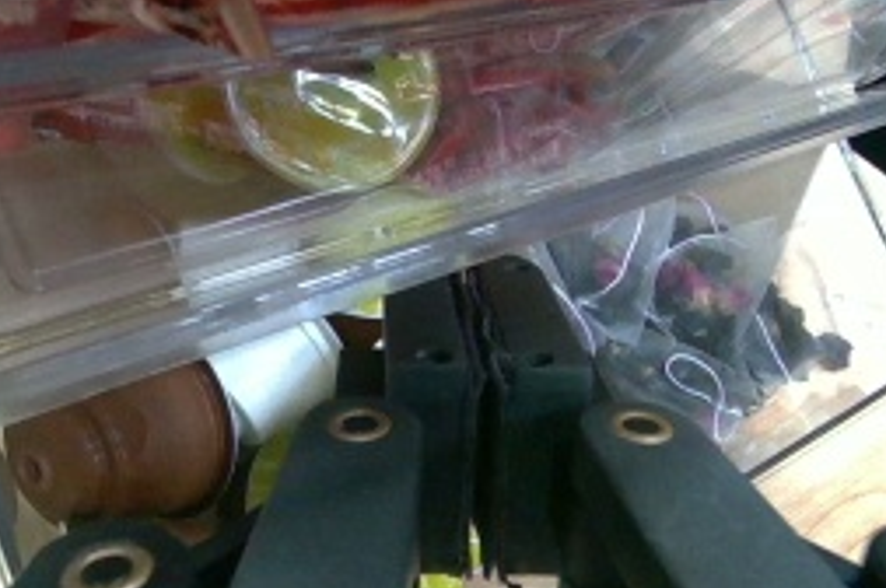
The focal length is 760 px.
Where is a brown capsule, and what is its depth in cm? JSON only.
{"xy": [124, 453], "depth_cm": 16.1}
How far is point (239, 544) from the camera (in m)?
0.067
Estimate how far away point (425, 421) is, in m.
0.085
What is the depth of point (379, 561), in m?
0.059
